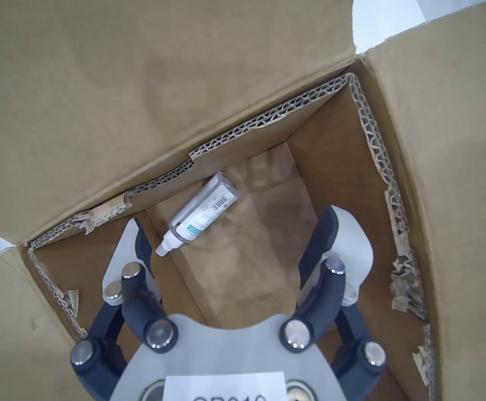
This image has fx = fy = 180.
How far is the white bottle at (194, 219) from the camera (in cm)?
21.0
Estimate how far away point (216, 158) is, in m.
0.130
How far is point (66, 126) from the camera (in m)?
0.076
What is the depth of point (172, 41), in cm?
6.3
